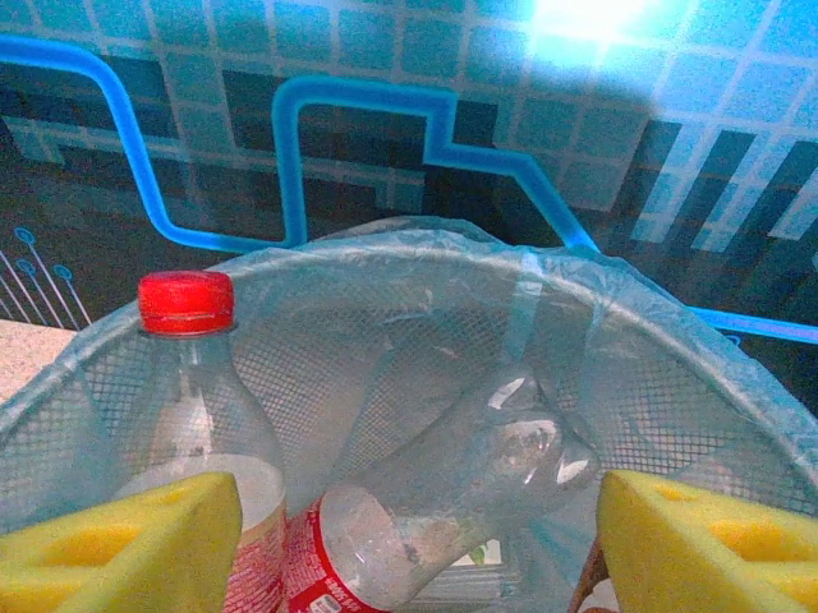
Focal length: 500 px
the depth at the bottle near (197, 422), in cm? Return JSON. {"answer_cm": 17.0}
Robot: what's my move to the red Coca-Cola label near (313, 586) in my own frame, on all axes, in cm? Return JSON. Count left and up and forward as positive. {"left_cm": 4.3, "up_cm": -12.6, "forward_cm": 6.9}
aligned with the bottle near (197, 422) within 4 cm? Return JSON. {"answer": false}
